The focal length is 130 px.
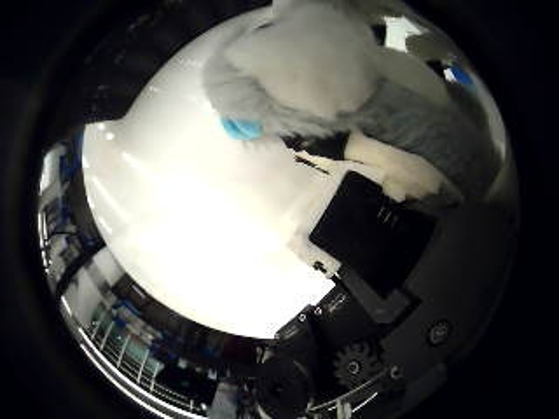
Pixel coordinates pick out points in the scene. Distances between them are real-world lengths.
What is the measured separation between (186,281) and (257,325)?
0.546ft

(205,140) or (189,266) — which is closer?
(205,140)

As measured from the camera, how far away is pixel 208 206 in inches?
5.17

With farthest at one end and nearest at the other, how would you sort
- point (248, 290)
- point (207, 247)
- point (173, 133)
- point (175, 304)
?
point (175, 304), point (248, 290), point (207, 247), point (173, 133)

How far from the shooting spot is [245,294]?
0.174 metres

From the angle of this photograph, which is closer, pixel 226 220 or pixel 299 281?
pixel 226 220

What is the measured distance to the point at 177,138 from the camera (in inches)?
4.27

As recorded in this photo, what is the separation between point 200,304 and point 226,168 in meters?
0.256

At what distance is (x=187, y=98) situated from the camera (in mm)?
94

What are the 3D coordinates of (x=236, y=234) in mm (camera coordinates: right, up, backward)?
(-43, -31, -141)

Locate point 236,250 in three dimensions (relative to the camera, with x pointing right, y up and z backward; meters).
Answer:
(-0.046, -0.052, -0.148)

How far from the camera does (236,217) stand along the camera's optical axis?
0.441 ft

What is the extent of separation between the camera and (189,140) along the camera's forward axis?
0.110 metres

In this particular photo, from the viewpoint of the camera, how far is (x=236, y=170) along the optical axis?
0.391 ft

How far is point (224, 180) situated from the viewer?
122 millimetres

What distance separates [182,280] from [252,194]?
7.60 inches

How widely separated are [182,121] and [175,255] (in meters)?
0.174

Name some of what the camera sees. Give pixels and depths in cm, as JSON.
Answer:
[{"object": "white table", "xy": [191, 219], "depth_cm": 13.6}]
